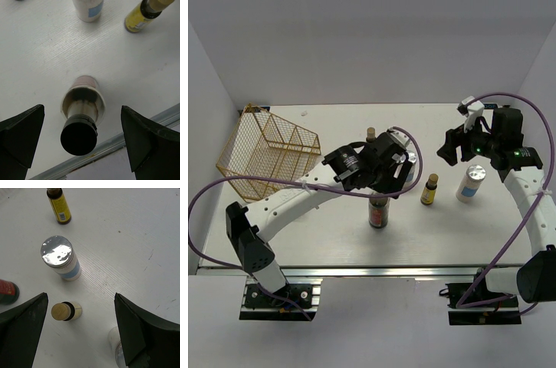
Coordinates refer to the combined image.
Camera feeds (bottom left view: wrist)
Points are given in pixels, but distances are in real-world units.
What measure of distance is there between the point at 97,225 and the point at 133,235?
108mm

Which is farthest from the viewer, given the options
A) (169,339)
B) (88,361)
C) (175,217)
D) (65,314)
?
(175,217)

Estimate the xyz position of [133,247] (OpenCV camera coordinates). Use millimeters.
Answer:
(121, -84, 412)

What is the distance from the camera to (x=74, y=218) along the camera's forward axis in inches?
17.25

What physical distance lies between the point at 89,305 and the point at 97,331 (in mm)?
70

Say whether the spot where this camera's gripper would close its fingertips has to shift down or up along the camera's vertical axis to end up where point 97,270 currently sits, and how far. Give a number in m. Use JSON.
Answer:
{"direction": "up", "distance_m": 0.041}

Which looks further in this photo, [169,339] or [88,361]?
[88,361]

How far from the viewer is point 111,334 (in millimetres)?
344

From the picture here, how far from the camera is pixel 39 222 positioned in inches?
17.35

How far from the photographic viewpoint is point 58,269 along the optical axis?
0.28 m

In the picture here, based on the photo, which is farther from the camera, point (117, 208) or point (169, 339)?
point (117, 208)

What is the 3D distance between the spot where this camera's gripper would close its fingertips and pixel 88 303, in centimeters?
24.4

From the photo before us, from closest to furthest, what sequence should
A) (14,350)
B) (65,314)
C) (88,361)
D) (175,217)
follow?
(14,350) < (65,314) < (88,361) < (175,217)

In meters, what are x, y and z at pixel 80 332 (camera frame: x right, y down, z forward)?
(-0.024, 0.140, 0.374)

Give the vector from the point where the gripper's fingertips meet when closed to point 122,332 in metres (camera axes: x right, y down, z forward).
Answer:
(0.036, 0.026, -0.029)

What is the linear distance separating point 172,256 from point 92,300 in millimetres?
248

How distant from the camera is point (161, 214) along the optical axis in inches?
16.83

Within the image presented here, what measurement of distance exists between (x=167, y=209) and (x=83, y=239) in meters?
0.26

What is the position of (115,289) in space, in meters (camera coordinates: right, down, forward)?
(0.068, 0.030, 0.391)

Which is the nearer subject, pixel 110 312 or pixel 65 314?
pixel 65 314

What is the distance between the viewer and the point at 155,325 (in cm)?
7.1

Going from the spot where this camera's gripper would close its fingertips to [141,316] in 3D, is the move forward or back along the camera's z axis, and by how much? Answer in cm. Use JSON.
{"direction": "back", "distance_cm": 6.0}

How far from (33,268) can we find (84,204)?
0.805 ft

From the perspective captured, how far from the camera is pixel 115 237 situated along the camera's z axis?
16.53 inches

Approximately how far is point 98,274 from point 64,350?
21.5 centimetres

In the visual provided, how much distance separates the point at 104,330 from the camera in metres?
0.37

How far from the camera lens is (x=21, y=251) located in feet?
1.39
